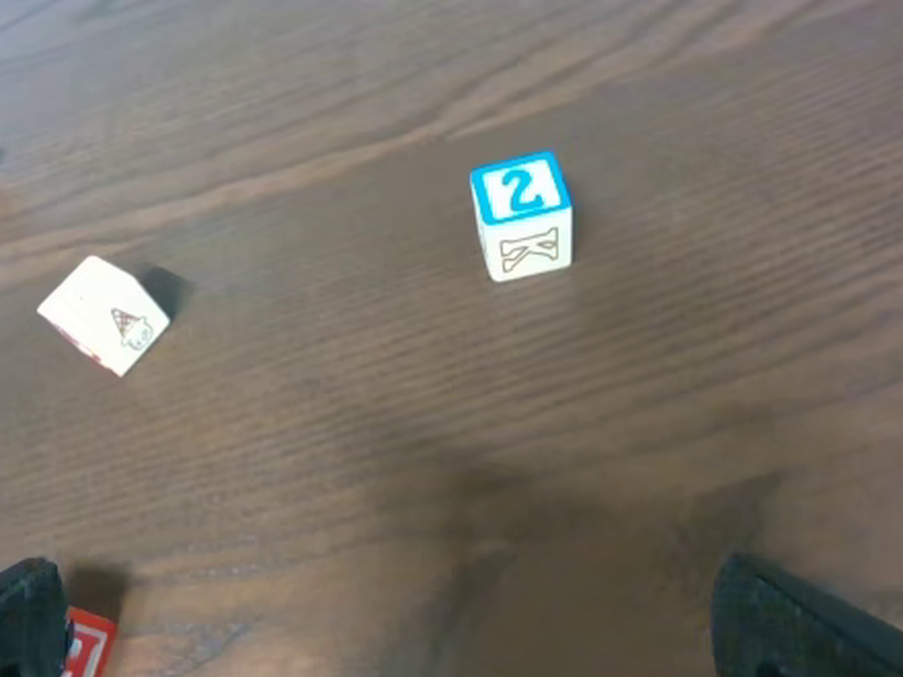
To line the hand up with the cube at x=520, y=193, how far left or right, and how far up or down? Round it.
Correction is 2 inches right and 1 inch up.
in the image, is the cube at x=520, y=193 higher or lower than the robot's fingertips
The cube at x=520, y=193 is higher in the image.
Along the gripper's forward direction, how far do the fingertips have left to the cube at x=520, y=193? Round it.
6 inches forward.
